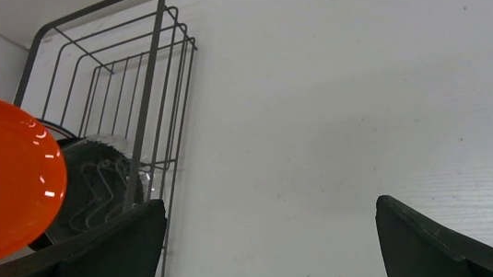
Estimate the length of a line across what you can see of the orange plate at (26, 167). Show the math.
True span: about 12.8 cm
Opposite edges: (26, 113), (26, 245)
Span in pixels = 245 - 113 = 132 px
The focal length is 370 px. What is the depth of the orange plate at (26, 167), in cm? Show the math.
Distance = focal length * true span / span in pixels = 370 * 12.8 / 132 = 35.9 cm
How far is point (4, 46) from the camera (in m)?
0.778
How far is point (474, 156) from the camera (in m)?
0.338
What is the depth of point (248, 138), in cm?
45.3
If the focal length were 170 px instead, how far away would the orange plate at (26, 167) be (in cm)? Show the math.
Distance = focal length * true span / span in pixels = 170 * 12.8 / 132 = 16.5 cm
